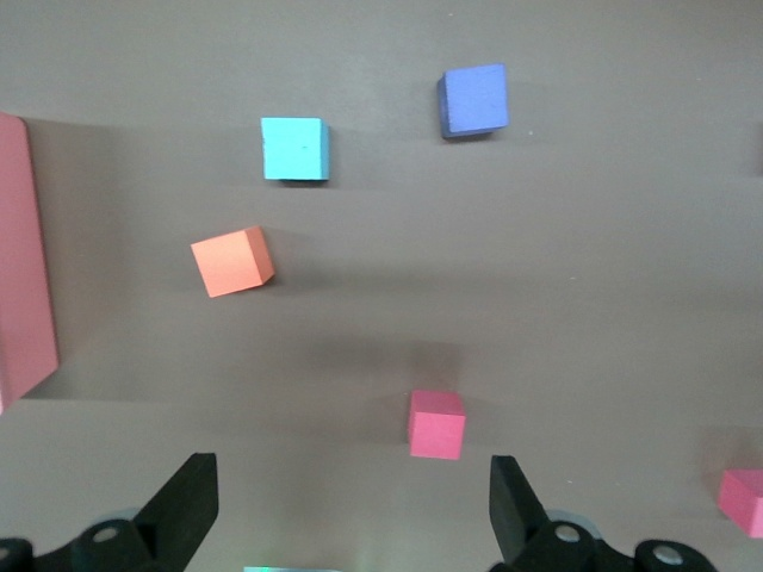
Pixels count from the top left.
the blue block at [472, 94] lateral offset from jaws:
4 inches to the right
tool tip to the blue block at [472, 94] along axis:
12 inches
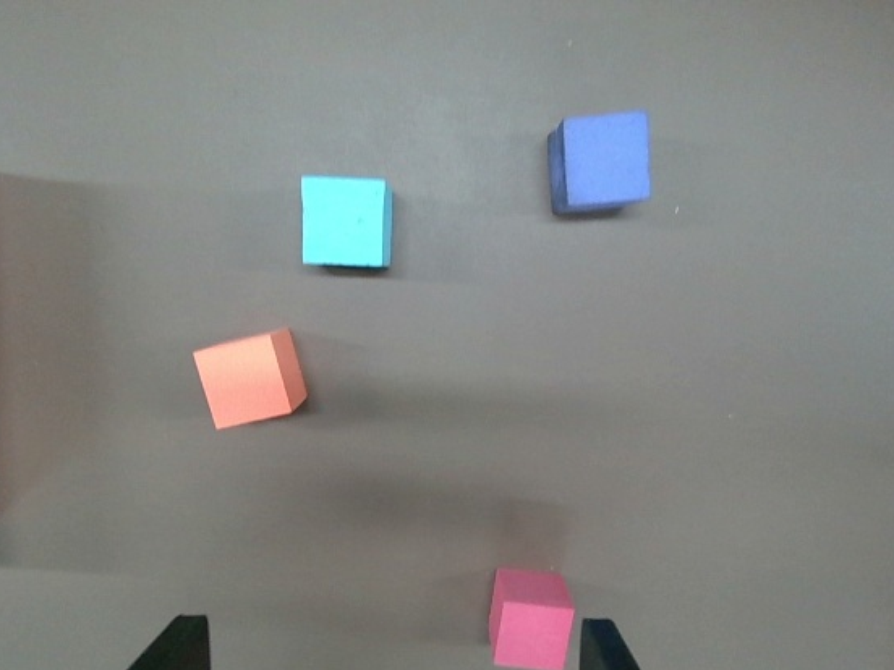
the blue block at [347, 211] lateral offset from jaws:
2 inches to the left
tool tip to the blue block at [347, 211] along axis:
11 inches
